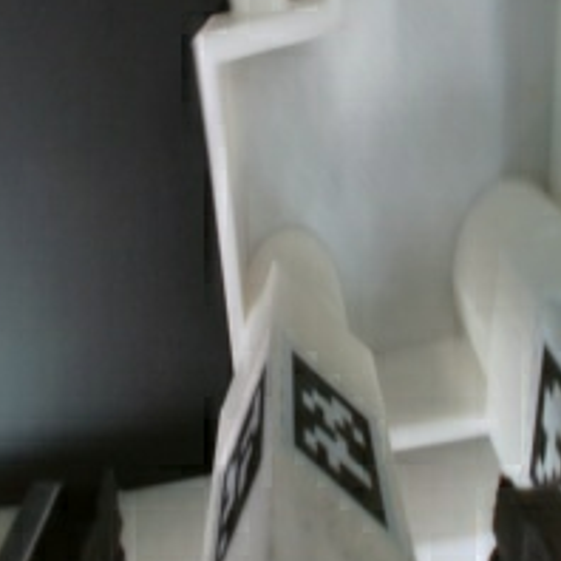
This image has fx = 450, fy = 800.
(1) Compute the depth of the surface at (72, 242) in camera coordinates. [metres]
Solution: Approx. 0.144 metres
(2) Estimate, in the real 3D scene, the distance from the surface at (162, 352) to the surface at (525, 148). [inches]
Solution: Approx. 4.8 inches
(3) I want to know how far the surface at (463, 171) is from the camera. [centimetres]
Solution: Approx. 14.0 centimetres
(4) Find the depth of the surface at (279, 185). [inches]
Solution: Approx. 5.5 inches
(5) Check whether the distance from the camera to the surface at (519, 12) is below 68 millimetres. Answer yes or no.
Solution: No
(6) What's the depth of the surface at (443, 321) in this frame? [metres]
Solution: Approx. 0.151 metres
